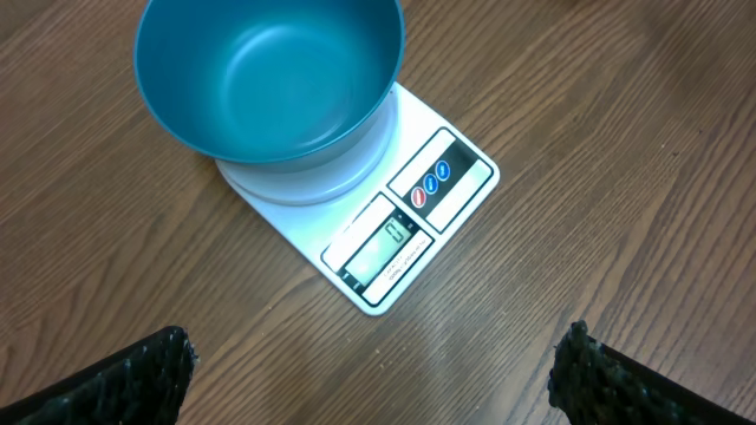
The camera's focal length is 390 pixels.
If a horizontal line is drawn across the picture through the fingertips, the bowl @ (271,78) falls above it.
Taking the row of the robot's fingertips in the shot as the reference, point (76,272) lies above it.
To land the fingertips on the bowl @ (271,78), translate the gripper 83 millimeters left, 36 millimeters up and 237 millimeters forward.
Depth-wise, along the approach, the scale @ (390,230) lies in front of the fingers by 179 millimeters.
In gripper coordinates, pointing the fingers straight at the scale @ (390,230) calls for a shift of 8 millimeters right and 64 millimeters down.
